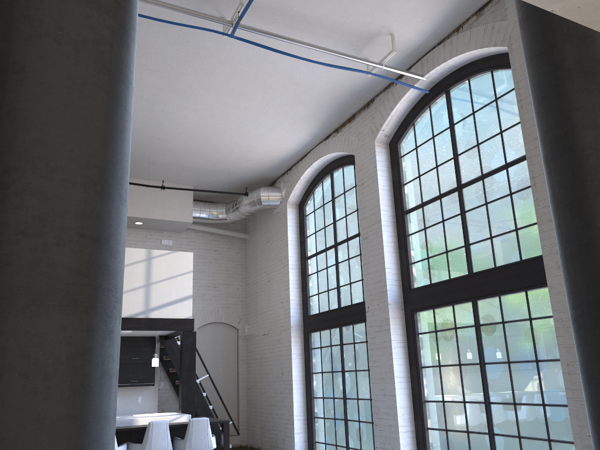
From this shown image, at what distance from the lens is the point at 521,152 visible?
18.6 ft

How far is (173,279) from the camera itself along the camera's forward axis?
841 cm

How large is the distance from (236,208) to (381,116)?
4423 mm

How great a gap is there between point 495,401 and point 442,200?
8.24ft

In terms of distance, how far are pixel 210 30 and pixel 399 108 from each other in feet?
9.67

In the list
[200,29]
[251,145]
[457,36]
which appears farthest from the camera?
[251,145]

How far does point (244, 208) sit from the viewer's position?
10.8 meters

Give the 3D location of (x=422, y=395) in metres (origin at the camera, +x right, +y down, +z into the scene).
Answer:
(1.58, 2.08, 6.67)

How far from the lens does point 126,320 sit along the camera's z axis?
791 centimetres

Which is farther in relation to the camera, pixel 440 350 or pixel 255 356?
pixel 255 356

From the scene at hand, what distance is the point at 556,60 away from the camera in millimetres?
3332

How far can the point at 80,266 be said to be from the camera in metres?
1.57

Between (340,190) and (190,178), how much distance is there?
3.34m

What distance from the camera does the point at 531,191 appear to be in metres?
5.49

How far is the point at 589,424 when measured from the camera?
299 cm

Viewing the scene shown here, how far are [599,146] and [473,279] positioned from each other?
3132 mm

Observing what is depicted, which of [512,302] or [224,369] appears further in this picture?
[224,369]

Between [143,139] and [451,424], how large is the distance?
6.49 m

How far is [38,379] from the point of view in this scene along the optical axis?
1.42 m

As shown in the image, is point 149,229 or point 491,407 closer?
point 491,407

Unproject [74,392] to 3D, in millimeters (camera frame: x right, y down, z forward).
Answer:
(-640, 453, 1477)

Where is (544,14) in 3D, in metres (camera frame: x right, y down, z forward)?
(1.62, -1.45, 3.44)

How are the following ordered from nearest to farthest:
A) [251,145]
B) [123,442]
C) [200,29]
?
1. [200,29]
2. [123,442]
3. [251,145]
